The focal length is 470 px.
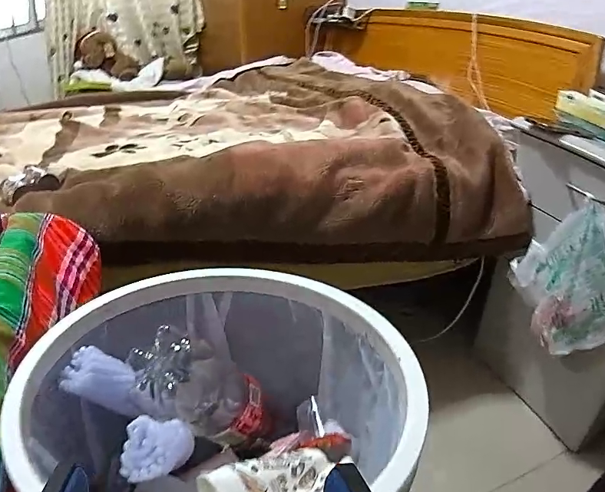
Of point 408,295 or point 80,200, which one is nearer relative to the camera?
point 80,200

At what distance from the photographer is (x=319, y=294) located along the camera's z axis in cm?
32.7

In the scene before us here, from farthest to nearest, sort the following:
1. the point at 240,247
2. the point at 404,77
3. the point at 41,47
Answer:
the point at 41,47 > the point at 404,77 > the point at 240,247

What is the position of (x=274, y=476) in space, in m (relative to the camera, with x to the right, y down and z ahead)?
(-0.013, 0.130, 0.246)

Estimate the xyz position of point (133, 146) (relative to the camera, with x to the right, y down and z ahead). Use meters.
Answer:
(-0.362, -0.236, 1.000)

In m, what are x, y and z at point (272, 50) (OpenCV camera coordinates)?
(-0.098, -0.922, 2.084)

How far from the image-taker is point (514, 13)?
1.253 m

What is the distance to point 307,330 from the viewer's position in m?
0.336

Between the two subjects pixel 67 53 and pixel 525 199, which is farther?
pixel 67 53

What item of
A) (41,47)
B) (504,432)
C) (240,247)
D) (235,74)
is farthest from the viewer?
(41,47)

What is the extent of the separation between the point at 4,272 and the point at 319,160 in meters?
0.579

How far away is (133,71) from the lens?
2406mm

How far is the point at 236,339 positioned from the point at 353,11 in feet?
6.344

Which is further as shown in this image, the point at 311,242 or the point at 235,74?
the point at 235,74

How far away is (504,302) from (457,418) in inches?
10.63

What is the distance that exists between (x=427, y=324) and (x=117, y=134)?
89.0 centimetres

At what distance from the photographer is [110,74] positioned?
2353mm

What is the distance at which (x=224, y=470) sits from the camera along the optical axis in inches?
9.33

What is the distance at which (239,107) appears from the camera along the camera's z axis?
1.367 meters

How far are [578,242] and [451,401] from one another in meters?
0.425

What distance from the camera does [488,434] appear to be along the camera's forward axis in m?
0.849

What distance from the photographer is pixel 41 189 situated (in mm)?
756

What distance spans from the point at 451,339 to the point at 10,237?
100.0cm
